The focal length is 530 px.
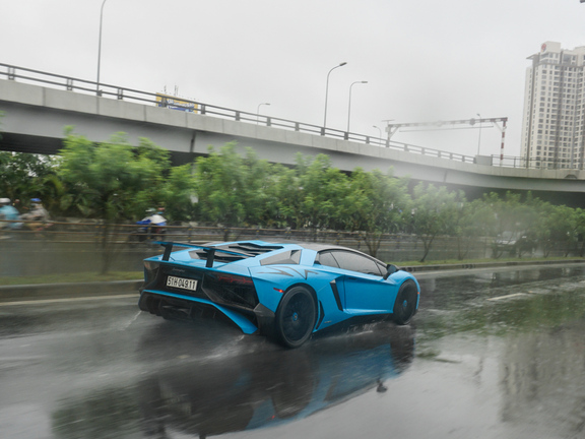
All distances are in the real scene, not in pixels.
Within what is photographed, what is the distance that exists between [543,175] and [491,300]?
40.9 m

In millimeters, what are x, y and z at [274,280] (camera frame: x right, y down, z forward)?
(-185, 640, 5507)

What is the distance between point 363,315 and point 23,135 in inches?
765

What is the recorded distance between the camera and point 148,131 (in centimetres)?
2482

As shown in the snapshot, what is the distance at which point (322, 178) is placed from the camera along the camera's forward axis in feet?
66.1

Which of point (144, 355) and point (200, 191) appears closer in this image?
point (144, 355)

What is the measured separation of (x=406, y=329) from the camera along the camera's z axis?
765 centimetres

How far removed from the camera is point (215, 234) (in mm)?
16007

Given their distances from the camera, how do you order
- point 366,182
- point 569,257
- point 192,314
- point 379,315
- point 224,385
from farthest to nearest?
point 569,257 → point 366,182 → point 379,315 → point 192,314 → point 224,385

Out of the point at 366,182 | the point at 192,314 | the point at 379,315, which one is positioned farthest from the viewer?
the point at 366,182

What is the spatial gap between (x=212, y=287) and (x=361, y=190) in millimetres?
15270

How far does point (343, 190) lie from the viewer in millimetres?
19695

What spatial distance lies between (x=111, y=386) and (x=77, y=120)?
66.3 feet

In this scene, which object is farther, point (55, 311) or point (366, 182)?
point (366, 182)

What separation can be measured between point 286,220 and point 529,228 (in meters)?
16.2

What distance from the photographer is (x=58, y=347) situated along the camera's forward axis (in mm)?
5378

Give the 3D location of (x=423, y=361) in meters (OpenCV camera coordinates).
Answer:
(1.47, 1.60, 5.97)

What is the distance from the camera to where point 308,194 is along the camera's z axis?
795 inches

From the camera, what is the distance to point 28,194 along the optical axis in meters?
23.0

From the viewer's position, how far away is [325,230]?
67.7 ft

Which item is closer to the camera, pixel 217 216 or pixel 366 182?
pixel 217 216

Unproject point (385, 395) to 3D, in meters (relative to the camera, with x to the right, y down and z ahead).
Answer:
(0.81, 1.54, 4.64)

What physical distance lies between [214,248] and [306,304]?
3.93 feet
